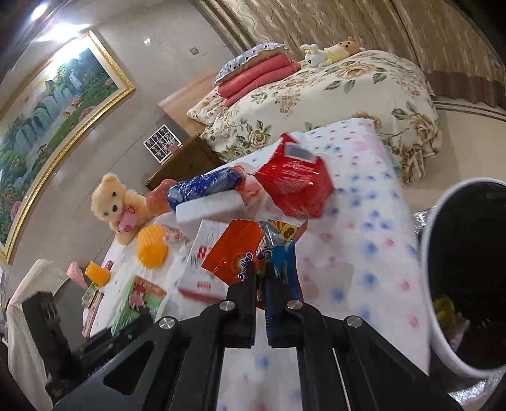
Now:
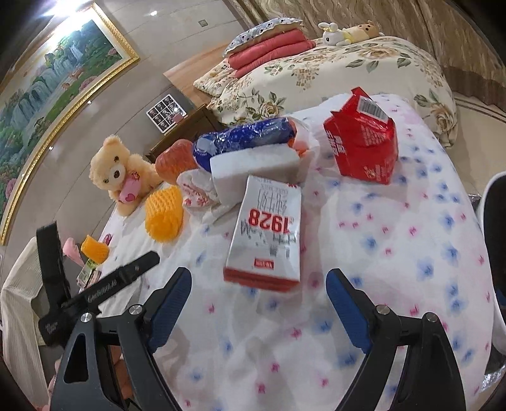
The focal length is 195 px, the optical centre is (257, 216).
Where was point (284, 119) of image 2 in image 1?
[229, 169]
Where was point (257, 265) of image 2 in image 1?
[199, 286]
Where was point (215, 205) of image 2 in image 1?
[187, 240]
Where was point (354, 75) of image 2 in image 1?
[333, 97]
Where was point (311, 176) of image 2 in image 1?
[260, 212]
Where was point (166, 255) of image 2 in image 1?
[154, 280]
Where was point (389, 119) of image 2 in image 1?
[318, 159]
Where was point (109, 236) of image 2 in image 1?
[111, 262]
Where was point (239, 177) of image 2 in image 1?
[196, 221]
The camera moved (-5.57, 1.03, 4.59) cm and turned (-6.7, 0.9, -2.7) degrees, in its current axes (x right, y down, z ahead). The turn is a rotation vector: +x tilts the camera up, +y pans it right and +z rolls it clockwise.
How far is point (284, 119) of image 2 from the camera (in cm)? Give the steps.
Match in image 1: (229, 169)
Lens distortion: too large to triangulate
Depth ≈ 16.5 cm
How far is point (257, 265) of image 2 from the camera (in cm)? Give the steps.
Match in image 1: (199, 286)
Lens distortion: too large to triangulate
Depth ≈ 11.7 cm
